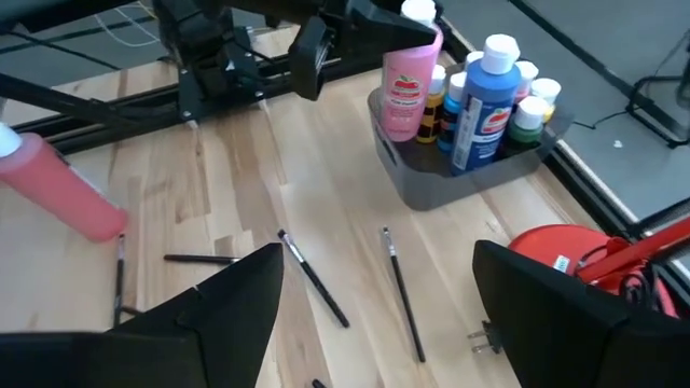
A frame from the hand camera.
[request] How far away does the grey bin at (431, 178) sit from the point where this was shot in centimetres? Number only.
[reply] 35.1
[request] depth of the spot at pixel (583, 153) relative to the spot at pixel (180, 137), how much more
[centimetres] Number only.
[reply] 96.5
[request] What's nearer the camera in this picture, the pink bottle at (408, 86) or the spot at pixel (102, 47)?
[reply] pink bottle at (408, 86)
